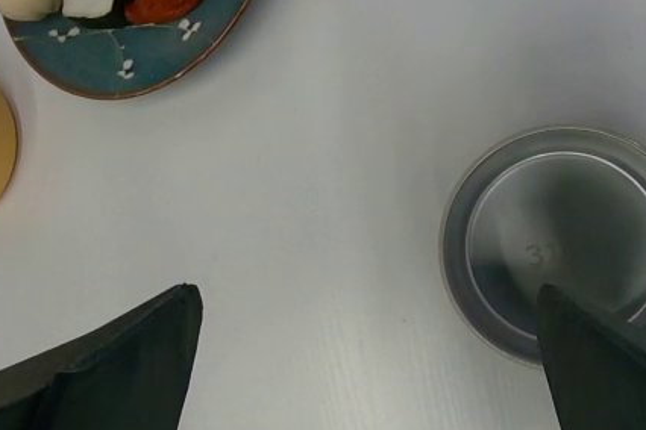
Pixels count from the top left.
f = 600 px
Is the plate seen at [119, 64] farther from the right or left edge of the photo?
right
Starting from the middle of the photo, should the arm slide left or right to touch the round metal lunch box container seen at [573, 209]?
right
